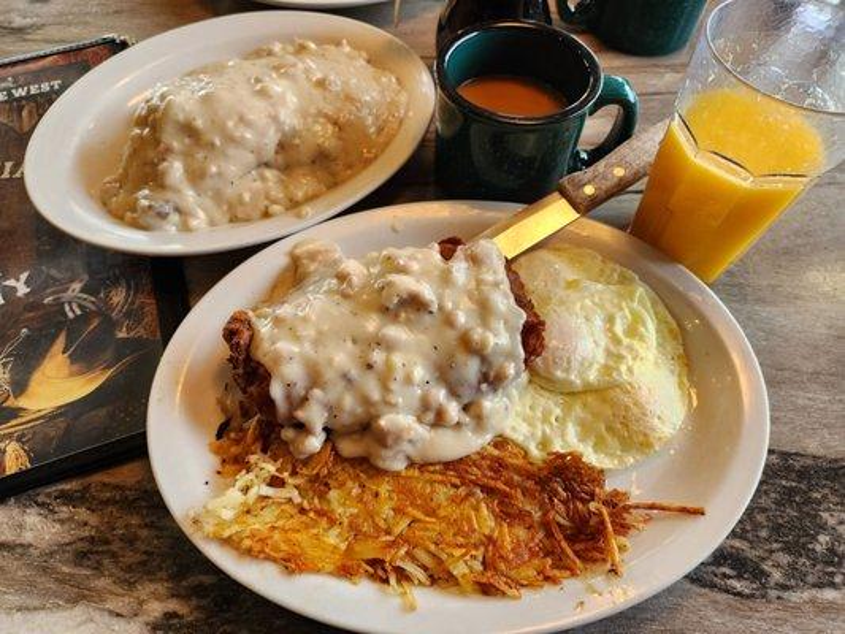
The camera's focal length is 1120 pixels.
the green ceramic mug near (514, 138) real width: 3.6in
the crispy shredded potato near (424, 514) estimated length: 8.6in
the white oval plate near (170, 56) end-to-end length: 9.2in
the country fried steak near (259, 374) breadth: 5.5in
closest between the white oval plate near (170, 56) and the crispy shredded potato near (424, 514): the crispy shredded potato
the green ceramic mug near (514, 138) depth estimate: 22.0in
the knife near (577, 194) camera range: 22.4in
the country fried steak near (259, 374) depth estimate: 19.8in
